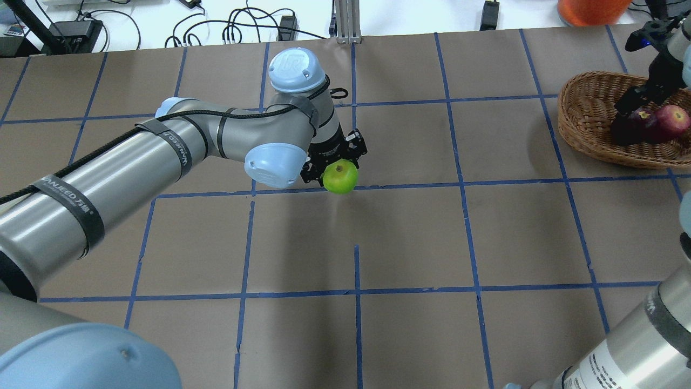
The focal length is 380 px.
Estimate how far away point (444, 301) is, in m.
0.769
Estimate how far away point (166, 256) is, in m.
0.839
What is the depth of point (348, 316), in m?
0.767
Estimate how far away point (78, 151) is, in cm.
97.7
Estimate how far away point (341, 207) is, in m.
0.865
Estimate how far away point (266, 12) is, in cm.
123.2
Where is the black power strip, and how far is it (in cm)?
(287, 21), 119.6 cm
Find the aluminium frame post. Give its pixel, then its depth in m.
(347, 17), 0.986 m
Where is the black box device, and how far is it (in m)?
(65, 37), 1.227 m
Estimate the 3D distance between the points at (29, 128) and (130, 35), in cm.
43.9
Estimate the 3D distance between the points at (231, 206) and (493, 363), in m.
0.644
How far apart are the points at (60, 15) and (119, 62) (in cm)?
46.0
